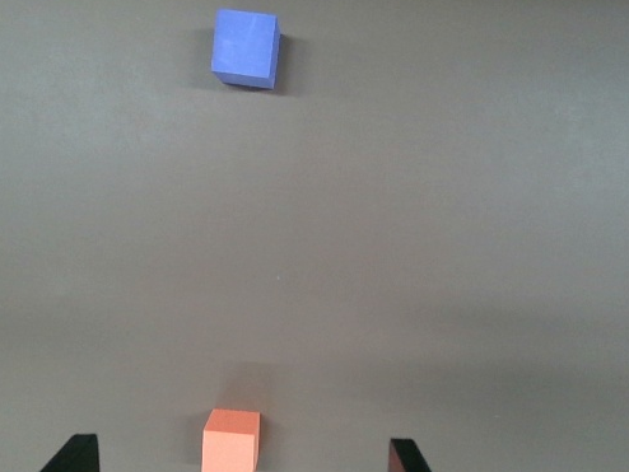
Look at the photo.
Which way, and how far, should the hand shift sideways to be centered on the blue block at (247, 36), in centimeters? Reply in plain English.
The side offset from the fingertips to the blue block at (247, 36) works out to 1.9 cm to the left.

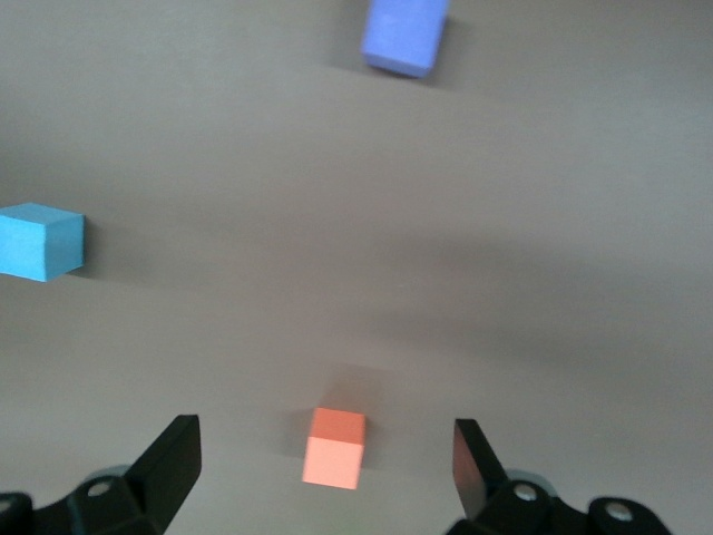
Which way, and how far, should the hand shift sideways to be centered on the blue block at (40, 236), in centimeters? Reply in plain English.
The side offset from the fingertips to the blue block at (40, 236) works out to 29.9 cm to the left.

